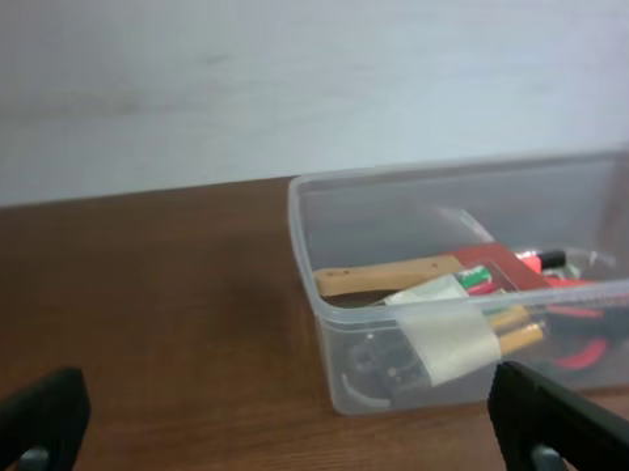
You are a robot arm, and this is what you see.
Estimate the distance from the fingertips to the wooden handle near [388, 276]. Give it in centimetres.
Approx. 27.4 centimetres.
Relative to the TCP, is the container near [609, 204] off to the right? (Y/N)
Y.
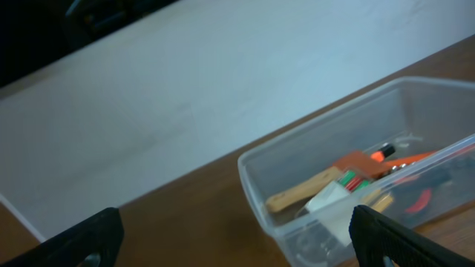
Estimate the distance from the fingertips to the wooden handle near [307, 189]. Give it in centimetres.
Approx. 30.5 centimetres.
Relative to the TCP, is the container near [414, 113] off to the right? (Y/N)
Y.
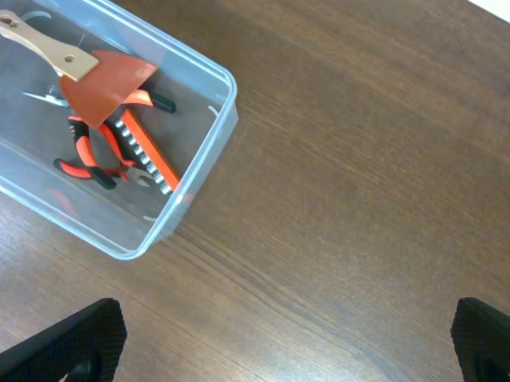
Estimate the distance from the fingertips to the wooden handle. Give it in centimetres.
Approx. 40.5 centimetres.
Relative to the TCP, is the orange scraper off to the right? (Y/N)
N.
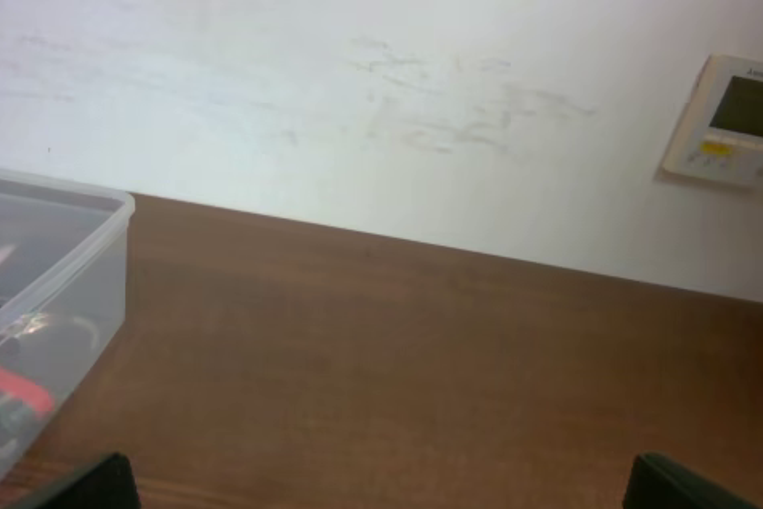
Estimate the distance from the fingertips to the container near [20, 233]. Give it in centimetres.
Approx. 37.4 centimetres.
